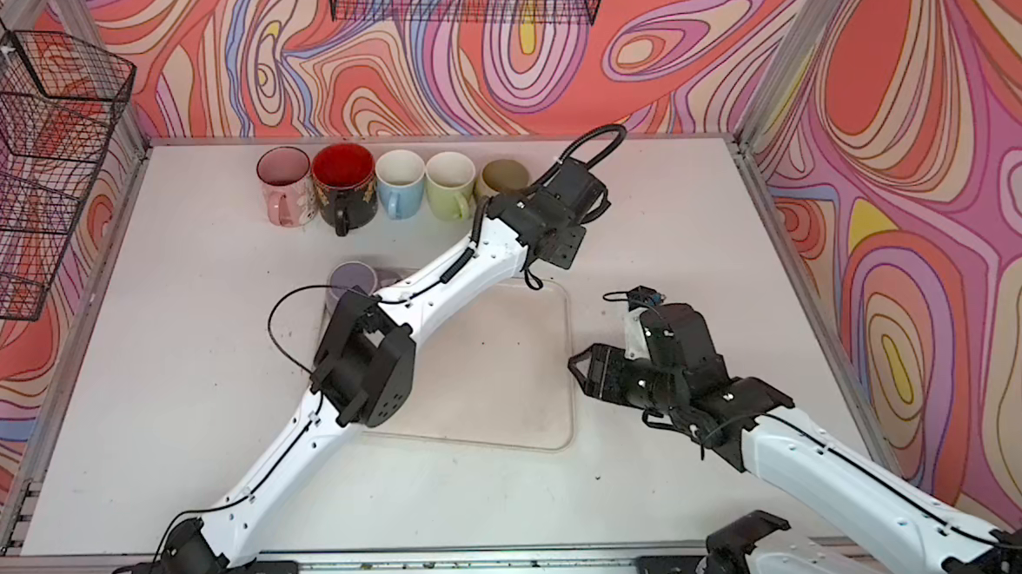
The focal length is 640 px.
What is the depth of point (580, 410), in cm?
89.3
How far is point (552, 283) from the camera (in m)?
1.020
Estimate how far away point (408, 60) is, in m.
1.140
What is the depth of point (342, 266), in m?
0.943
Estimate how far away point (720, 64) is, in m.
1.153
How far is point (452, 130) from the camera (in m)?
1.263
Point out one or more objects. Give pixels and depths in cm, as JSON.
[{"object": "beige ceramic teapot", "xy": [491, 175], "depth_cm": 109.2}, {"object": "pink mug", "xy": [283, 174], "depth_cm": 106.4}, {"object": "purple mug", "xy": [351, 274], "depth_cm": 94.0}, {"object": "green mug", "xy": [450, 186], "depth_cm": 102.8}, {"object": "black skull mug", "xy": [345, 184], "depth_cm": 102.0}, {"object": "beige plastic tray", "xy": [497, 372], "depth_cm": 91.7}]
